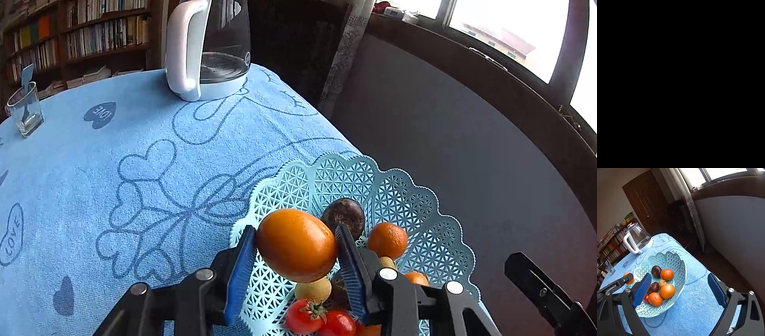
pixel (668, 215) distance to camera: 1704 millimeters
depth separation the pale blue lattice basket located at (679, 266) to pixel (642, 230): 234 millimeters
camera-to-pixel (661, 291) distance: 169 millimeters
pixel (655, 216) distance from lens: 1652 millimeters
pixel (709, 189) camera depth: 483 millimeters
